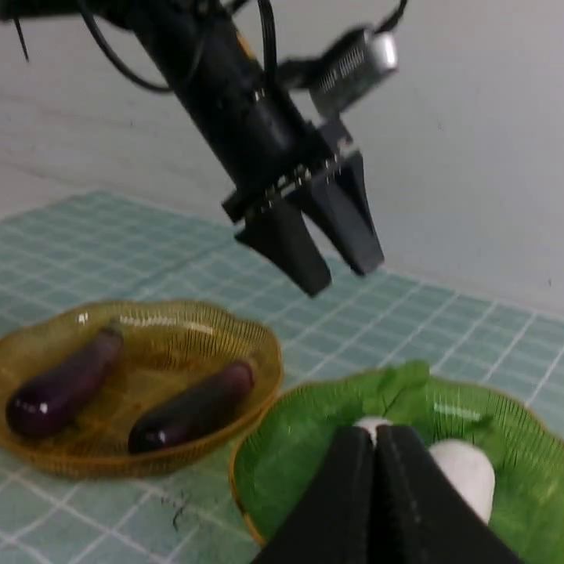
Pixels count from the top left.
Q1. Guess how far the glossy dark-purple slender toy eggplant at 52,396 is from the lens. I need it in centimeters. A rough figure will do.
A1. 55cm

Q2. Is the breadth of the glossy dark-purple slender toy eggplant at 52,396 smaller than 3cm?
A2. no

